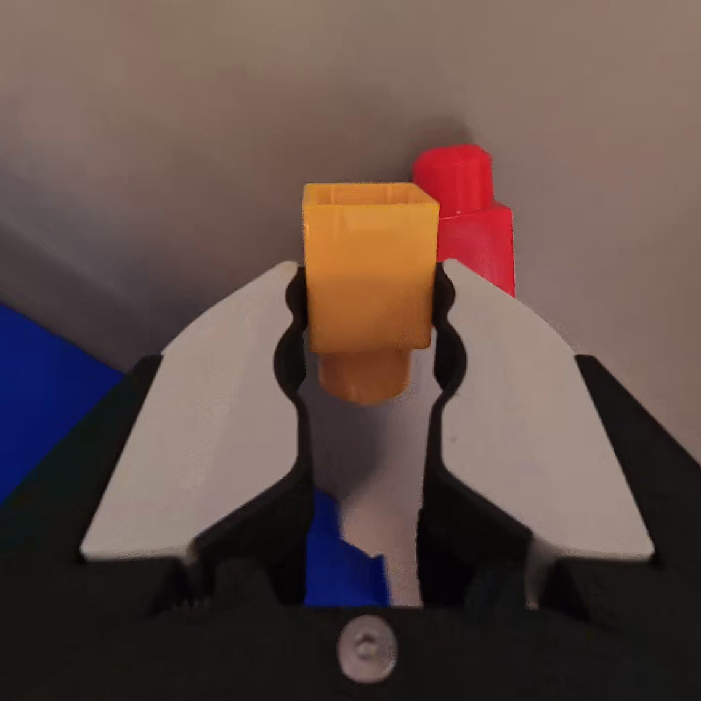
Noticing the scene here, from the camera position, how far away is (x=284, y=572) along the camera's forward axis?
175mm

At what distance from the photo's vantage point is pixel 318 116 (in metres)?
0.170

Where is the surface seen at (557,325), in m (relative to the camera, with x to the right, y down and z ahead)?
(0.088, -0.011, 0.204)

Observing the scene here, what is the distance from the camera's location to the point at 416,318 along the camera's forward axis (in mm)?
124

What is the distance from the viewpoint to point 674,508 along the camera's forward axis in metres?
0.066

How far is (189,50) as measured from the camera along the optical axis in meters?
0.161

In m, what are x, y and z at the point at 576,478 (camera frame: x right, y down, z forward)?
(0.032, 0.018, 0.071)

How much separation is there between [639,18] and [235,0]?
13.7 centimetres

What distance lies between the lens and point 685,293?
0.198 meters

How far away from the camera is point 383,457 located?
230mm

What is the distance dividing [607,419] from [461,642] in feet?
0.145

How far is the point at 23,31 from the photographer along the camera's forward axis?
15.9 centimetres

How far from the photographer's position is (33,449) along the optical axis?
0.486 ft

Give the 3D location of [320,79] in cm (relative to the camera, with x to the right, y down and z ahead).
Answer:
(-1.0, -9.5, 16.4)
